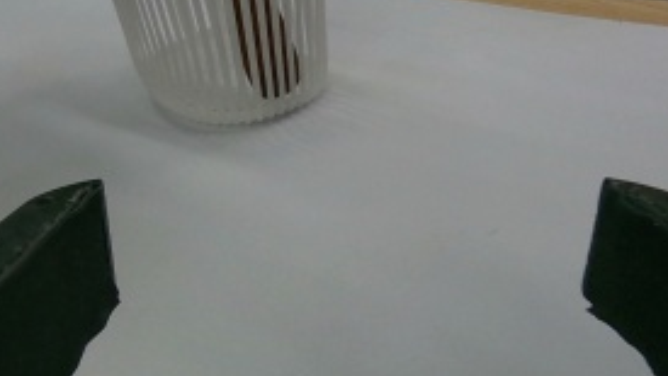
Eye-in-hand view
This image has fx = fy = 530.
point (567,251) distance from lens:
21.2 cm
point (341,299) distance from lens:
20.1 cm
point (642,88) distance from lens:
29.5 cm
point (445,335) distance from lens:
18.7 cm
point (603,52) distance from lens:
32.8 cm
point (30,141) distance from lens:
29.6 cm
